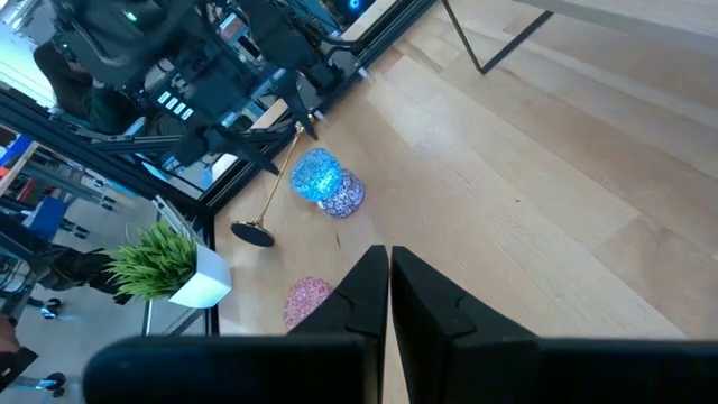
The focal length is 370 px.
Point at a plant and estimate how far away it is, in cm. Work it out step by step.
Pixel: (150, 268)
Endpoints: (120, 285), (192, 241)
Span in the image = sqrt((192 - 120)**2 + (285 - 241)**2) = 84 px
Real span ~ 11.5 cm
Depth = focal length * real span / span in the image = 370 * 11.5 / 84 = 50.7 cm
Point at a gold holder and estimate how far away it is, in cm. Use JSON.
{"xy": [250, 230], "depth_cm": 51.5}
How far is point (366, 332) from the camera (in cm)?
5.9
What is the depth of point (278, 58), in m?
0.380
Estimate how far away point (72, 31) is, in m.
0.292
